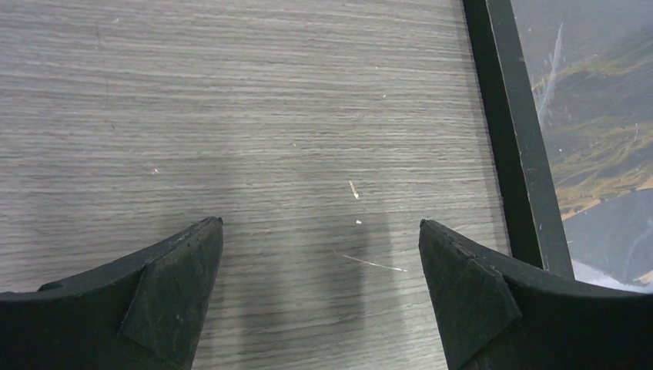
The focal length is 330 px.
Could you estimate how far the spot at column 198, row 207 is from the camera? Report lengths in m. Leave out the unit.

0.161

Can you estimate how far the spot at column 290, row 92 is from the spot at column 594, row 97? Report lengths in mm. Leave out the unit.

214

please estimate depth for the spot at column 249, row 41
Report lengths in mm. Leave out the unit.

191

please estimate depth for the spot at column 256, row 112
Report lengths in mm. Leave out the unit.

180

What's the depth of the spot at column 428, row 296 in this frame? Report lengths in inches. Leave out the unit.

7.0

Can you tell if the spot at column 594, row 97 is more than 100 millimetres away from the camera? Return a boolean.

true

